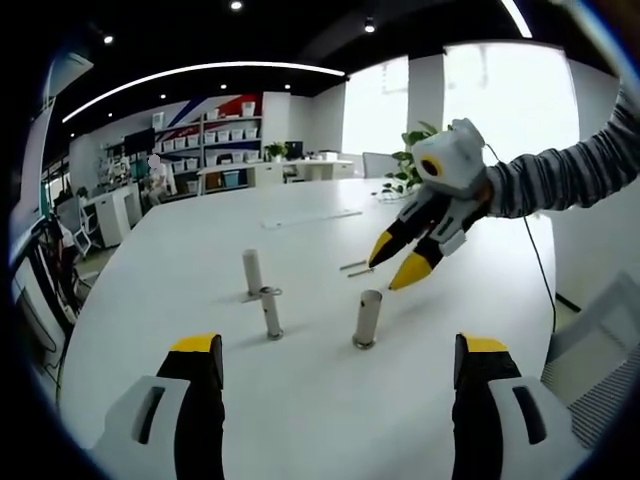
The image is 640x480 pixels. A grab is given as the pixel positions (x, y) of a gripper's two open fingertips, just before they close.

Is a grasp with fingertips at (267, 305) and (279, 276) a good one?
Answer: No

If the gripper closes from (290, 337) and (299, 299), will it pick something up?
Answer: No

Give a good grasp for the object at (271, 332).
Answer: [[254, 316], [287, 311]]

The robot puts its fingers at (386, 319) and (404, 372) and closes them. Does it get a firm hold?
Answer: No

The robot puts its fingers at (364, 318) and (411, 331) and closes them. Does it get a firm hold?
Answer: No

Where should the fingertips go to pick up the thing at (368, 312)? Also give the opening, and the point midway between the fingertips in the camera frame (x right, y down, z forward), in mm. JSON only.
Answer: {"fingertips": [[347, 320], [385, 316]], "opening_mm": 39, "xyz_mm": [34, 72, 198]}

